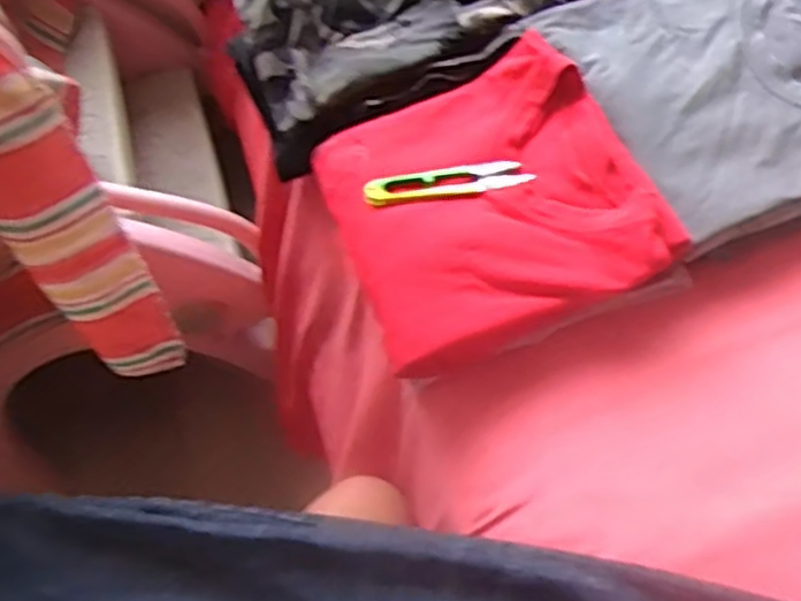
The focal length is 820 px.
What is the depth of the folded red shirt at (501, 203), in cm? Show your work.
Edges: (387, 357), (670, 205)
Actual size ~ 23.6 cm
Size in the image = sqrt((670 - 387)**2 + (357 - 205)**2) = 321 px
Distance = focal length * actual size / size in the image = 820 * 23.6 / 321 = 60.3 cm
